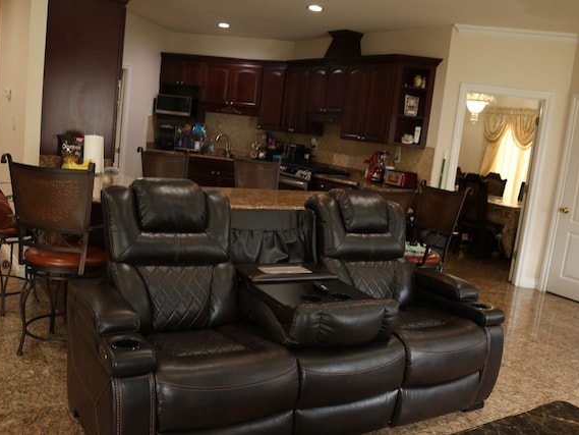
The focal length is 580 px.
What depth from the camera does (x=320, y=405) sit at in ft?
8.72

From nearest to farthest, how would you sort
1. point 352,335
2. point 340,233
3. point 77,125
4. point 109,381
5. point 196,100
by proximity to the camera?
1. point 109,381
2. point 352,335
3. point 340,233
4. point 77,125
5. point 196,100

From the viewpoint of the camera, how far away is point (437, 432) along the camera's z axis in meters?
3.12

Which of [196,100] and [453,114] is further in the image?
[196,100]

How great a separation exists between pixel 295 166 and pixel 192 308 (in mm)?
5247

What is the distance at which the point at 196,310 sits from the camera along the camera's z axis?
2.93m

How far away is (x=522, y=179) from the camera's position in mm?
10471

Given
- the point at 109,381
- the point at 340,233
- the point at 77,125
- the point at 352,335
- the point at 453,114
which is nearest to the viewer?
the point at 109,381

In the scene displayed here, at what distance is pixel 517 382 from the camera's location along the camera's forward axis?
3.88 m

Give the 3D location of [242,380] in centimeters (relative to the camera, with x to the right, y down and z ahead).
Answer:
(-19, 68, 239)

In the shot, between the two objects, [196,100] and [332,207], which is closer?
[332,207]

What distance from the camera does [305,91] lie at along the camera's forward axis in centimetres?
809

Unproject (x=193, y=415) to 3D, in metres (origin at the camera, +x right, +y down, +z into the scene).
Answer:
(-0.38, 0.78, 2.29)

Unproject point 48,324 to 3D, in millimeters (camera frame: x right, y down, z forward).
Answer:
(-1650, 731, 3922)

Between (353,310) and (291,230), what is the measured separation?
3.26 ft

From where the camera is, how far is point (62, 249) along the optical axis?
327 centimetres

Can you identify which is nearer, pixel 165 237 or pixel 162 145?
pixel 165 237

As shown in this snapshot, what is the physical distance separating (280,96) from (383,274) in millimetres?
5423

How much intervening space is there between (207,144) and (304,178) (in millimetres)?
2290

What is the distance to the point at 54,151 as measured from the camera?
4963mm

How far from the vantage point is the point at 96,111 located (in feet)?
17.0

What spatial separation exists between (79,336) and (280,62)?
6526 mm

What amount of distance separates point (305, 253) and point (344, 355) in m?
0.94
